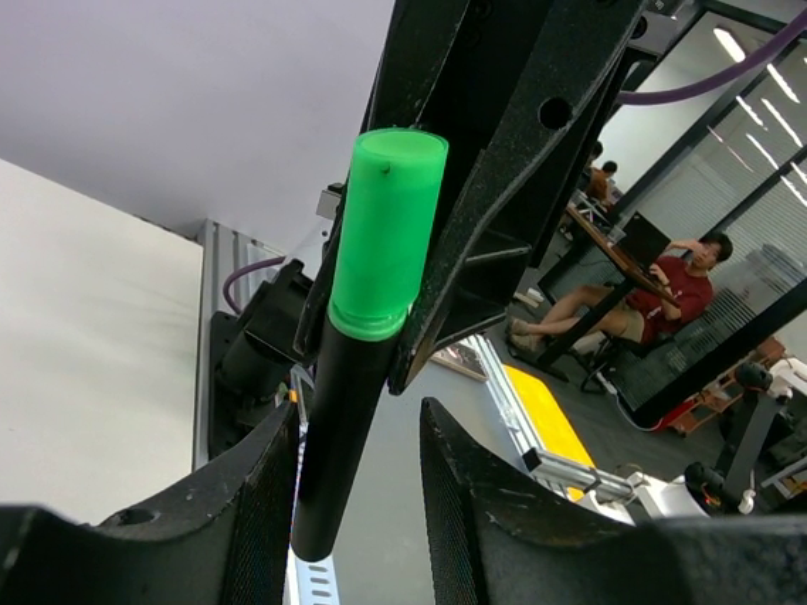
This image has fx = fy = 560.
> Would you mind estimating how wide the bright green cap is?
About 0.6 in.
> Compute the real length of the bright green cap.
Approximately 1.5 in.
